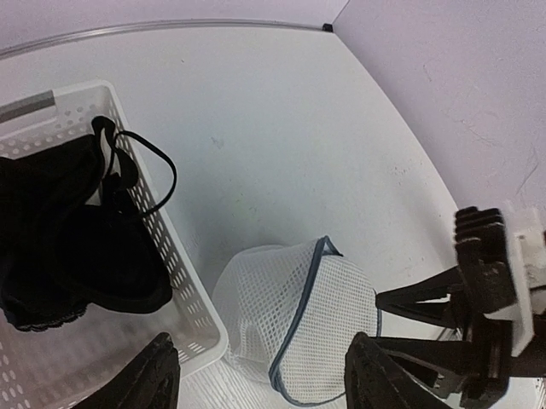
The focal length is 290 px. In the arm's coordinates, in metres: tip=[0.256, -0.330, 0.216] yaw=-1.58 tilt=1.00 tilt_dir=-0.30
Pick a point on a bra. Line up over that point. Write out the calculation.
Bra: at (77, 247)
Going straight down, the gripper lands at: (179, 342)
Gap right in the picture ≈ -0.096 m
Gap up in the picture ≈ 0.057 m
Picture right, in the arm's axes = (cos(yaw), sin(yaw)) = (cos(-1.58), sin(-1.58)) = (-0.009, -1.000)
Picture up, in the arm's axes = (-sin(yaw), cos(yaw)) = (1.000, -0.009)
Move = gap right × picture right + gap up × picture up = -0.096 × (-0.009, -1.000) + 0.057 × (1.000, -0.009) = (0.058, 0.095) m
New position = tip + move = (0.256, -0.330) + (0.058, 0.095) = (0.314, -0.235) m
Distance to move = √(0.058² + 0.095²) = 0.111 m
Lined up before the move (within 0.02 m)? 0.111 ≥ 0.02, so no
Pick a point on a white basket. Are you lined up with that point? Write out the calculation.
White basket: at (192, 281)
Going straight down, the gripper lands at: (179, 342)
Gap right in the picture ≈ -0.004 m
Gap up in the picture ≈ 0.049 m
Picture right, in the arm's axes = (cos(yaw), sin(yaw)) = (cos(-1.58), sin(-1.58)) = (-0.009, -1.000)
Picture up, in the arm's axes = (-sin(yaw), cos(yaw)) = (1.000, -0.009)
Move = gap right × picture right + gap up × picture up = -0.004 × (-0.009, -1.000) + 0.049 × (1.000, -0.009) = (0.049, 0.004) m
New position = tip + move = (0.256, -0.330) + (0.049, 0.004) = (0.305, -0.326) m
Distance to move = √(0.049² + 0.004²) = 0.049 m
Lined up (within 0.02 m)? 0.049 ≥ 0.02, so no
